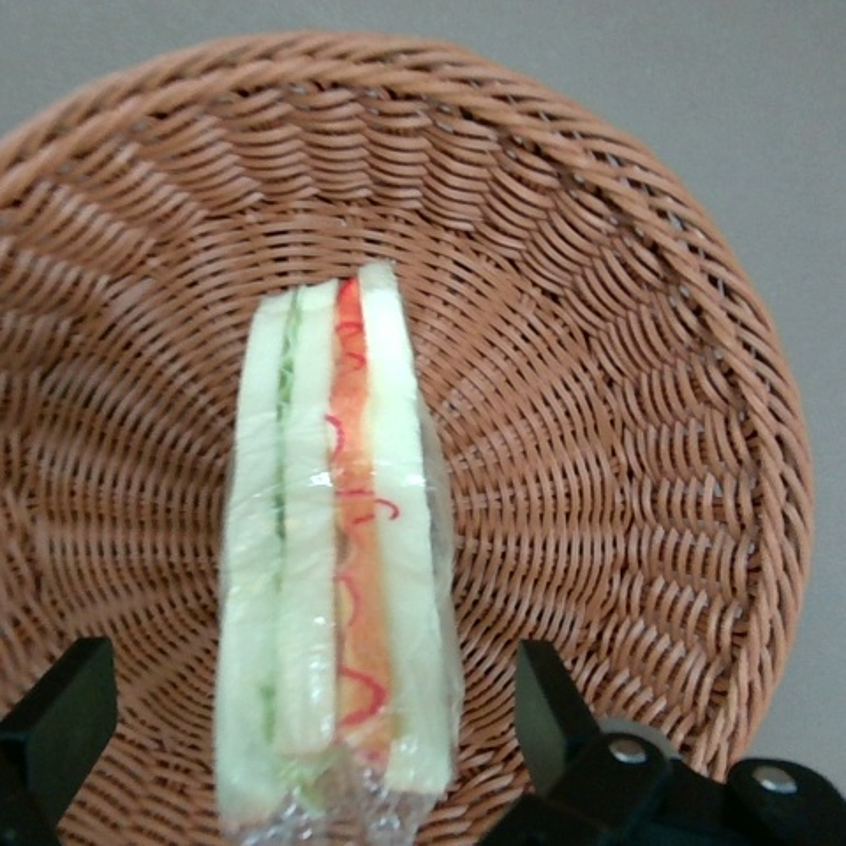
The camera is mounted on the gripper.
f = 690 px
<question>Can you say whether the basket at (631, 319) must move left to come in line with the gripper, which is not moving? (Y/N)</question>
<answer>Y</answer>
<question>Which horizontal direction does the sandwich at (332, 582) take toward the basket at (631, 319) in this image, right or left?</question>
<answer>right</answer>
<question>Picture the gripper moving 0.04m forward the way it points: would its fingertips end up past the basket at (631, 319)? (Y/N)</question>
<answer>N</answer>
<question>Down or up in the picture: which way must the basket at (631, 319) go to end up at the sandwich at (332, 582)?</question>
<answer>down</answer>
